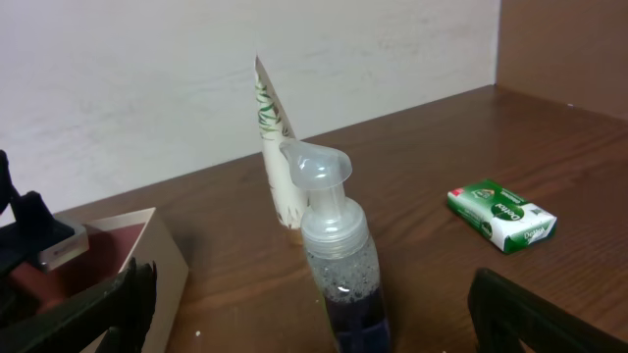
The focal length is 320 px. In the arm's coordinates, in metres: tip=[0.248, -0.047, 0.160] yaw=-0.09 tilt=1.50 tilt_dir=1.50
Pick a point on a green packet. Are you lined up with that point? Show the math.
Green packet: pixel (508, 220)
Going straight down, the gripper lands: below the picture
Gap right in the picture: about 0.154 m
Gap up in the picture: about 0.178 m
Picture right, in the arm's axes = (cos(yaw), sin(yaw)) = (cos(-0.09), sin(-0.09)) = (0.996, -0.090)
Picture up, in the arm's axes = (-sin(yaw), cos(yaw)) = (0.090, 0.996)
Move = gap right * picture right + gap up * picture up = 0.154 * (0.996, -0.090) + 0.178 * (0.090, 0.996) = (0.169, 0.163) m
Goal = tip + move = (0.248, -0.047) + (0.169, 0.163) = (0.417, 0.116) m
Length of the move = sqrt(0.169^2 + 0.163^2) = 0.235 m
Lined up (within 0.02 m)? 0.235 >= 0.02, so no
